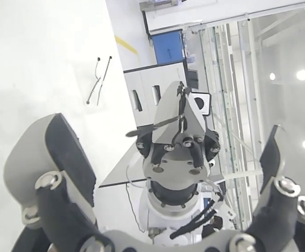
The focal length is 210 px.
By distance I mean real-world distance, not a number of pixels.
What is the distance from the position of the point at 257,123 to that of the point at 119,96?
15.433 feet

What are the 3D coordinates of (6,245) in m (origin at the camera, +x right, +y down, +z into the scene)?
(-0.126, 0.103, 0.191)

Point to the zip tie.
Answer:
(156, 126)

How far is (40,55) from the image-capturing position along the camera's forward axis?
10.80 inches

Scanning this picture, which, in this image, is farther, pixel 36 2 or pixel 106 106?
pixel 106 106

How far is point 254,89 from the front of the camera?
4.273 meters

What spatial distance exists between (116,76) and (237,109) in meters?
4.681

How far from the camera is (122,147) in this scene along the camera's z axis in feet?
1.656

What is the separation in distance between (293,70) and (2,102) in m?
4.375

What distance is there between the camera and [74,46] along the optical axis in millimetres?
364

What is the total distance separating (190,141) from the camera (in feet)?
0.590

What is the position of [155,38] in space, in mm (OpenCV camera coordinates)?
(83, -1981, 4416)

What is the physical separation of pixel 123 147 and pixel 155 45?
4360 millimetres

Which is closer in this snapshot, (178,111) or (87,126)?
(178,111)

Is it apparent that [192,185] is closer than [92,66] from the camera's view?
Yes

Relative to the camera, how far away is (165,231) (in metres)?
0.280

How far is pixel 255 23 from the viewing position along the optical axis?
408.2 centimetres

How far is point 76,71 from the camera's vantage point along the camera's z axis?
1.168 ft
